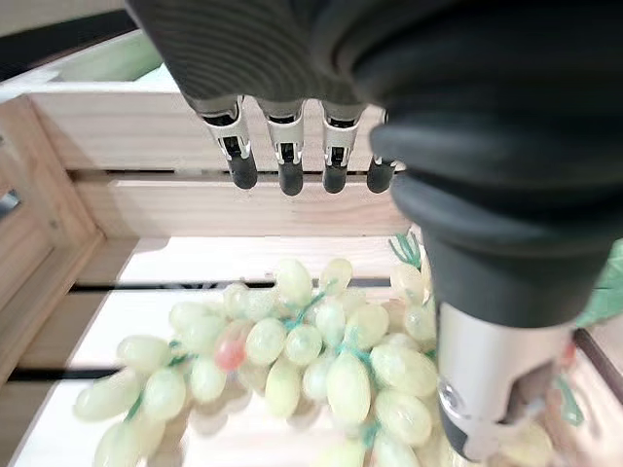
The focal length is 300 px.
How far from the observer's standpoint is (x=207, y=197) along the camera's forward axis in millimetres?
291

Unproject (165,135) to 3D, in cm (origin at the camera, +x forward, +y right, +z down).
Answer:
(25.1, -12.6, -9.6)

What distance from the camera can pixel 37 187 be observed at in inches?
9.31

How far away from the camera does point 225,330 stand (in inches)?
7.09

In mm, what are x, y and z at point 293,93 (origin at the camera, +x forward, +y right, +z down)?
(77, -6, -40)

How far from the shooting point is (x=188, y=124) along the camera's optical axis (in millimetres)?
244

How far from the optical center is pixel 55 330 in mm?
227

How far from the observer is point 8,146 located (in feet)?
0.699

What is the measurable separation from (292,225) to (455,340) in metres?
0.254

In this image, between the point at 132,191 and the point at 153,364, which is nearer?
the point at 153,364

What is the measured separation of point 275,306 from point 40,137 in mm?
236

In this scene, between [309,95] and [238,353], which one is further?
[238,353]

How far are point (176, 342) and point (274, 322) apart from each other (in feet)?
0.205

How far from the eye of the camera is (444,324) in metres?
0.074

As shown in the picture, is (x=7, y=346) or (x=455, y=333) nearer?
(x=455, y=333)

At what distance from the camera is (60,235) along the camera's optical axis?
0.262 metres

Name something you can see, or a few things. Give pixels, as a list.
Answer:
- grapes (294, 358)

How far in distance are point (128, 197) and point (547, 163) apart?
1.058 feet
